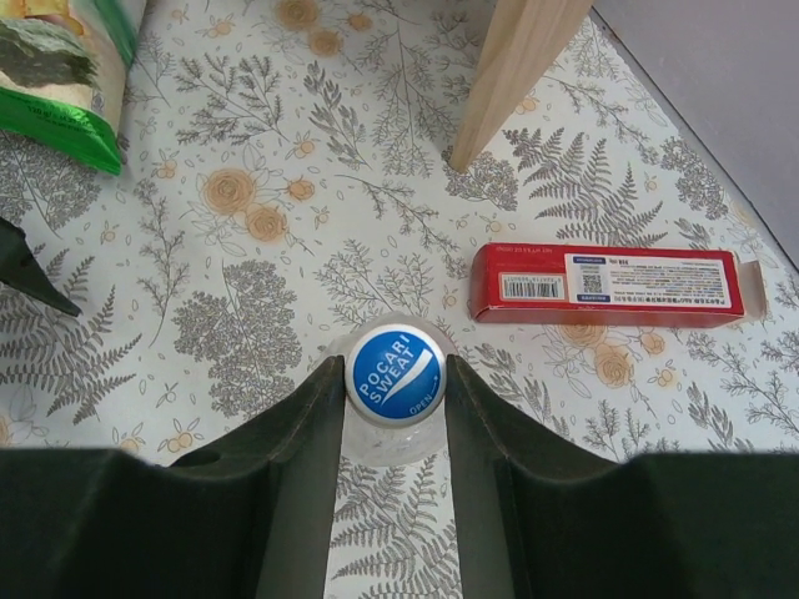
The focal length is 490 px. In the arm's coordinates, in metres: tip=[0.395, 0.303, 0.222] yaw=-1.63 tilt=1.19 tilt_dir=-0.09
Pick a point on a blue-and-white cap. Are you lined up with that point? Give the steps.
Blue-and-white cap: pixel (395, 373)
Where the gripper would land if lowered straight down: (395, 368)
Error right in the picture ≈ 0.000 m
Error up in the picture ≈ -0.003 m
Picture right, in the arm's axes = (cos(yaw), sin(yaw)) = (cos(-1.63), sin(-1.63)) = (-0.059, -0.998)
Picture up, in the arm's axes = (-sin(yaw), cos(yaw)) = (0.998, -0.059)
Move = error right * picture right + error up * picture up = 0.000 * (-0.059, -0.998) + (-0.003) * (0.998, -0.059) = (-0.003, 0.000) m
New position = tip + move = (0.395, 0.303) + (-0.003, 0.000) = (0.392, 0.303) m
Length of the move = sqrt((-0.003)^2 + 0.000^2) = 0.003 m
Lined up (within 0.02 m)? 0.003 < 0.02, so yes
